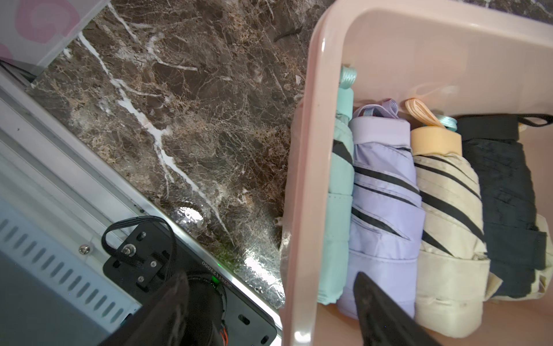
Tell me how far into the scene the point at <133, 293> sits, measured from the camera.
approx. 7.9 inches
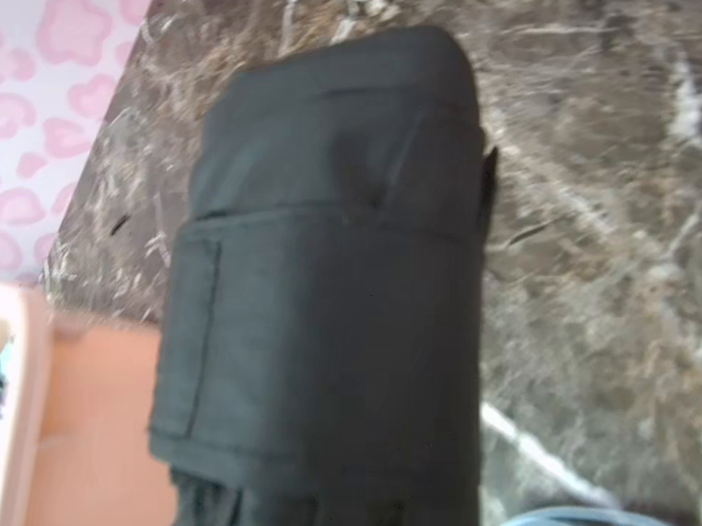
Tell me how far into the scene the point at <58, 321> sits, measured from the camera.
approx. 7.3 inches
